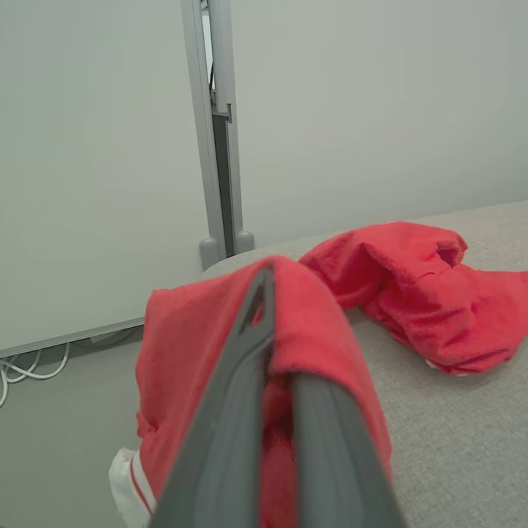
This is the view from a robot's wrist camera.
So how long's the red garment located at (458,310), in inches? Estimated 6.4 inches.
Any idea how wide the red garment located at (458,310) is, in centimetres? I'd put it at 9.8 centimetres.
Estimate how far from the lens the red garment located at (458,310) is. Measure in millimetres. That's 237 millimetres.
